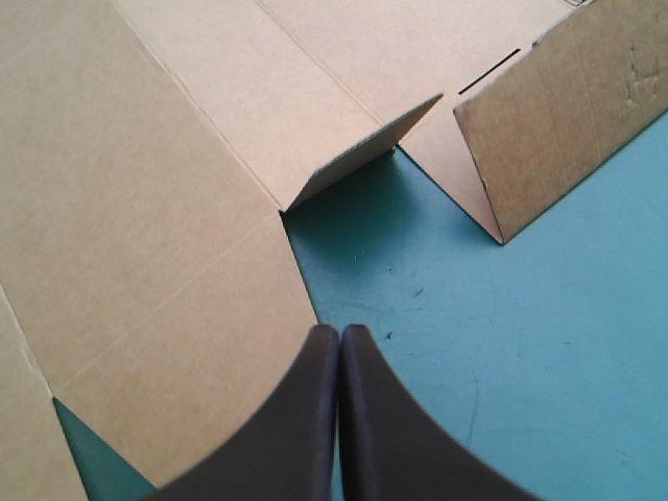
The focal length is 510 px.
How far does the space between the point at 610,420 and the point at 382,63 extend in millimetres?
279

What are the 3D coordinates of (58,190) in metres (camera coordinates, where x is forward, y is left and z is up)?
(0.373, 0.196, 0.026)

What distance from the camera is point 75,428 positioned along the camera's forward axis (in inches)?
11.96

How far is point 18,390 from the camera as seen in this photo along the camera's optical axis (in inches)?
12.44

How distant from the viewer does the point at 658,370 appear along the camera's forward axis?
28.5cm

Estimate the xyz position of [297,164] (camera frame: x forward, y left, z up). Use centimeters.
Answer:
(36.5, 2.5, 4.4)

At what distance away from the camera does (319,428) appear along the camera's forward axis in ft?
0.252

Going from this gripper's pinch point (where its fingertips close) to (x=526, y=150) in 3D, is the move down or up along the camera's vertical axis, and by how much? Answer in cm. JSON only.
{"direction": "up", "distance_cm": 7.7}

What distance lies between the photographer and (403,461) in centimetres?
6.8

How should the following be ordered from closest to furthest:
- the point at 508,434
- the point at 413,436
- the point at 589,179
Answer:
the point at 413,436 < the point at 508,434 < the point at 589,179

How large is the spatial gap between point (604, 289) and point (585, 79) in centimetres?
12.5

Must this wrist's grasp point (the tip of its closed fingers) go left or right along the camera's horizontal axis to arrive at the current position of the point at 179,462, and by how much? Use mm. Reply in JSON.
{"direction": "left", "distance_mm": 87}

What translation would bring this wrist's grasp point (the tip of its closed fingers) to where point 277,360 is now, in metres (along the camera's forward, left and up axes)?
(0.186, 0.035, -0.048)

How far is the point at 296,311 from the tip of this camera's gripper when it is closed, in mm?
200

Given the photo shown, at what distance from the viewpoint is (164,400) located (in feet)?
1.003

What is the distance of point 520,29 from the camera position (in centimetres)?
39.5

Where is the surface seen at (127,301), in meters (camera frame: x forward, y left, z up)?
(0.333, 0.132, -0.048)

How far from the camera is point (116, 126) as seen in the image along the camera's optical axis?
0.393m

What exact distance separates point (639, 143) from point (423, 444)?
342 millimetres

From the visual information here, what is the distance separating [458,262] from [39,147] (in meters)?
0.317

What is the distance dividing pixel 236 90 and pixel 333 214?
133 mm

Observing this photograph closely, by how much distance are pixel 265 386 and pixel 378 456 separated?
0.806 ft

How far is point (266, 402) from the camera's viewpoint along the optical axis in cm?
8.5

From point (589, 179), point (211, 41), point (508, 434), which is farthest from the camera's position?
point (211, 41)

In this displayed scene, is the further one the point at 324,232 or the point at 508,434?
the point at 324,232

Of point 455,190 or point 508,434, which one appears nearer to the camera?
point 508,434

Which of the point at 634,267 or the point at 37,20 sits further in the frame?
the point at 37,20
